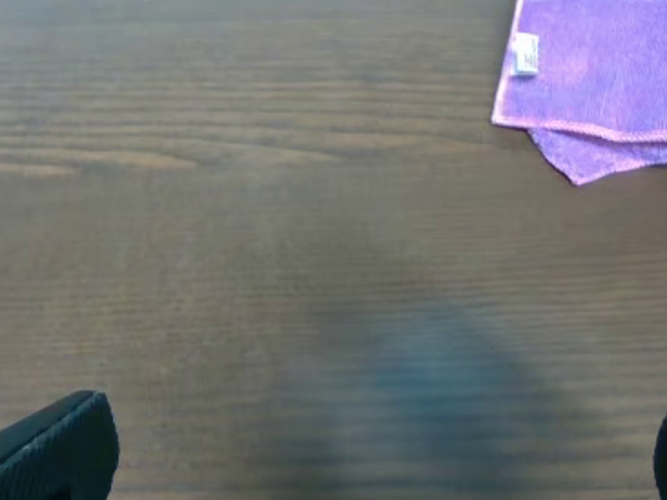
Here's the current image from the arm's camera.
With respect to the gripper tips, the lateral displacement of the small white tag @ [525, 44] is ninety-three millimetres right.
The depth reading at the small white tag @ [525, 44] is three hundred eighty-two millimetres.
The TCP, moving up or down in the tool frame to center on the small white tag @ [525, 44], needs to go four millimetres up.
